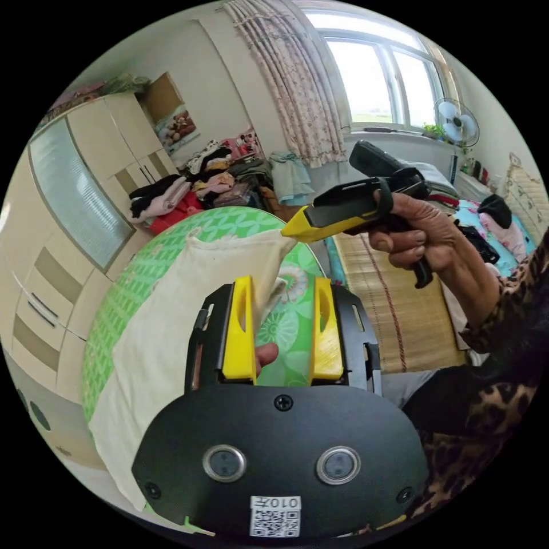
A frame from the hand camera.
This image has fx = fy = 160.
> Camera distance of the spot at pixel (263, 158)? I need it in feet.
5.0 ft
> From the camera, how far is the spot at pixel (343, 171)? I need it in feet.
5.1 ft
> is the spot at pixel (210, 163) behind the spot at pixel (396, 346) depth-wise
Yes
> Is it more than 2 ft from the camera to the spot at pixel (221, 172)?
Yes
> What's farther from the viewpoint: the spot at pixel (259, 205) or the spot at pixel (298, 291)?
The spot at pixel (259, 205)
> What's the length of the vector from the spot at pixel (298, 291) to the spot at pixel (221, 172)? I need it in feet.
5.5 ft
